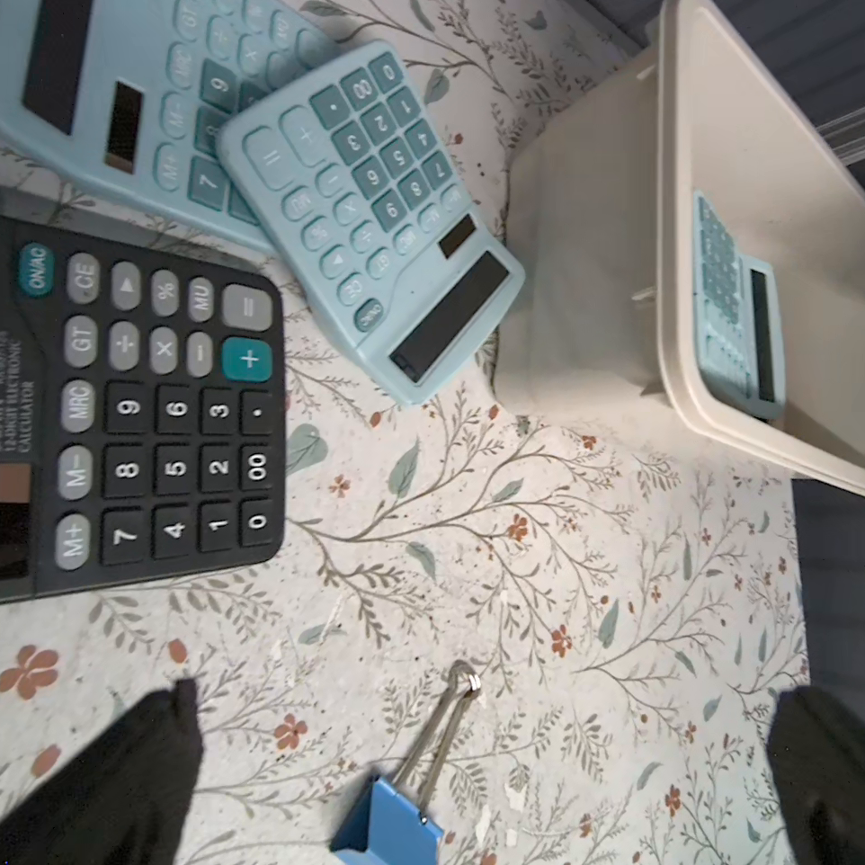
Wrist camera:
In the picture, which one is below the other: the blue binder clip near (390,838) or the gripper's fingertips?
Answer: The blue binder clip near (390,838)
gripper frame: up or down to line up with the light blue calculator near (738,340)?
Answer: Down
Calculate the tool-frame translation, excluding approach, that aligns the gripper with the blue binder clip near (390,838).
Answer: 1.5 inches to the left, 8.0 inches down
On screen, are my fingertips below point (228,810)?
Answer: No
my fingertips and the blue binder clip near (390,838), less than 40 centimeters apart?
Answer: Yes
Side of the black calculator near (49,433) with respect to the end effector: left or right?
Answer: Left
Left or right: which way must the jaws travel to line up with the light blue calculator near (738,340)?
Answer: Right
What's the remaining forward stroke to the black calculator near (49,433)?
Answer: 4.3 inches
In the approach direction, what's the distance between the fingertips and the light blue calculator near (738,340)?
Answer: 12.0 inches
